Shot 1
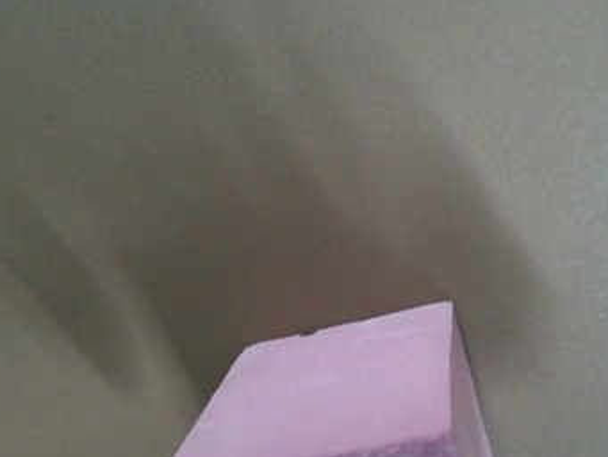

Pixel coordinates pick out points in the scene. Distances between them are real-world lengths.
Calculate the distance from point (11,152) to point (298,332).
~8.6 centimetres
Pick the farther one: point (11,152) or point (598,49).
Point (11,152) is farther.
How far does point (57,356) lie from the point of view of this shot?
It's roughly 19.7 centimetres from the lens.
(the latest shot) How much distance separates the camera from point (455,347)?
Roughly 15.5 centimetres.
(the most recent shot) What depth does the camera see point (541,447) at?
Roughly 17.7 centimetres from the viewpoint.
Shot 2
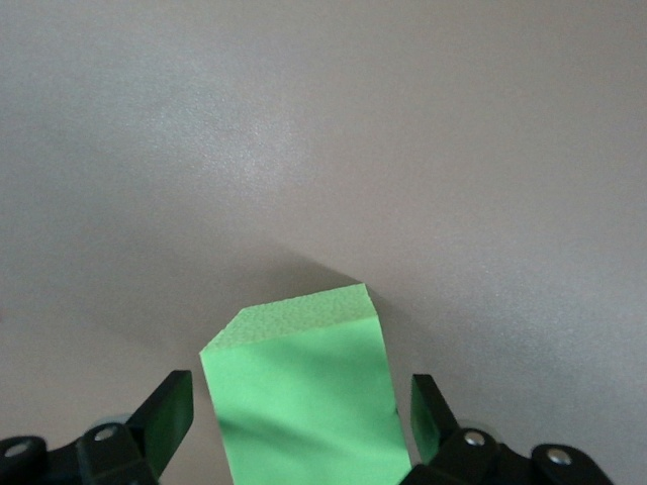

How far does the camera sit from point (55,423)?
19.3 centimetres.
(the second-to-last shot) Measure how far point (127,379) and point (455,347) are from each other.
Around 9.4 centimetres.
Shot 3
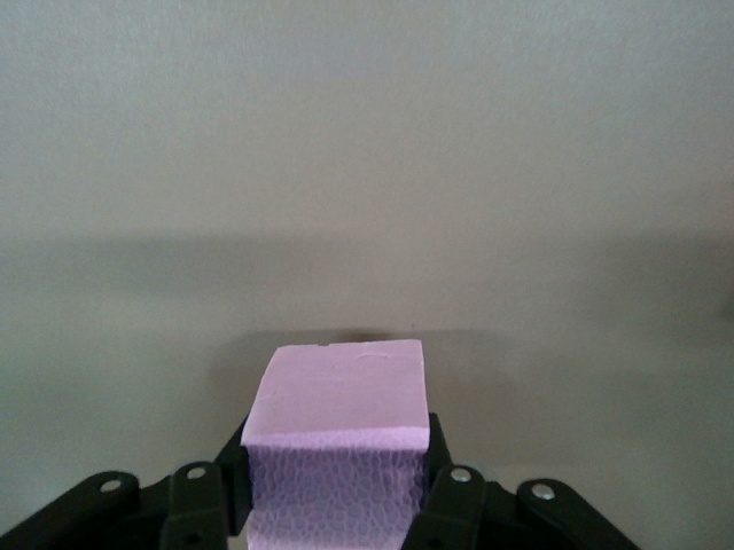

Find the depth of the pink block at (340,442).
About 12.9 centimetres.
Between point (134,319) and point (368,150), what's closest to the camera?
That would be point (368,150).
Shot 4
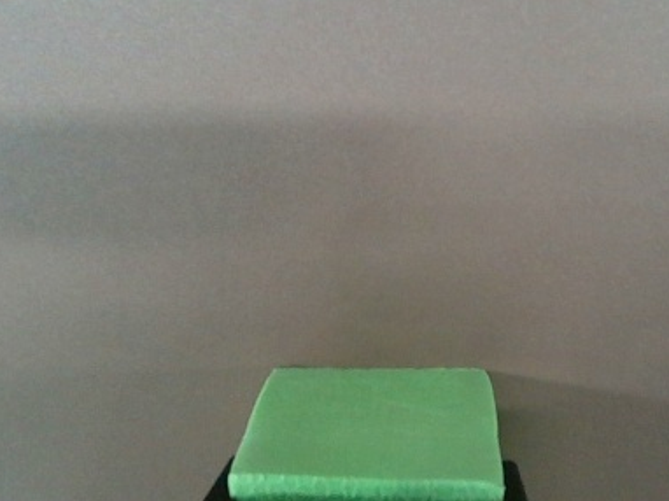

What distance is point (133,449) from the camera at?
Point (133,449) sits about 20.2 centimetres away.
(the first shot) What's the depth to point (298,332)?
Around 18.2 centimetres.
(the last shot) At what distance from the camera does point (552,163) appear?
15.3 centimetres, roughly.
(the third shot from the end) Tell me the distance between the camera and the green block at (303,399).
12.8 centimetres or so.
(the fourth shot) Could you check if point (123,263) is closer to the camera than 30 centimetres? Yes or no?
Yes
